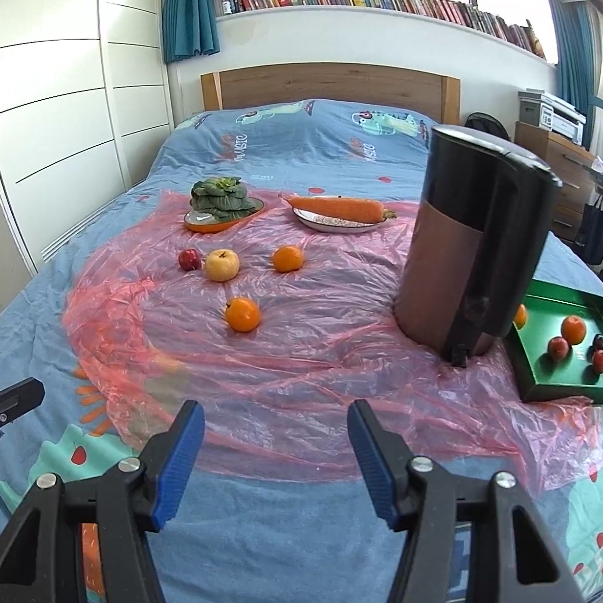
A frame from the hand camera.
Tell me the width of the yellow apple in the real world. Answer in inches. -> 2.1 in
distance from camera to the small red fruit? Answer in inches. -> 18.2 in
